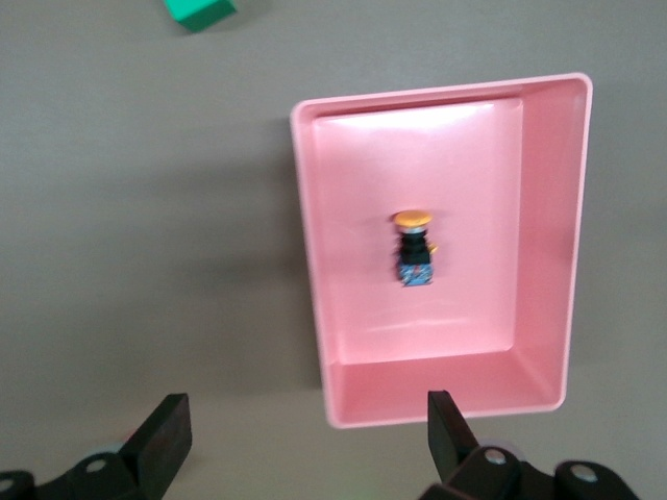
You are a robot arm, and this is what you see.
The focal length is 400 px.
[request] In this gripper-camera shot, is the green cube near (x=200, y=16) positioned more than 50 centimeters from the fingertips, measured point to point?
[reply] nope
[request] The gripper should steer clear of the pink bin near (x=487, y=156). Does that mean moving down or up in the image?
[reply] down
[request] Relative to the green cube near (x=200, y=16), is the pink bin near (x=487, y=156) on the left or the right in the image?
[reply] right
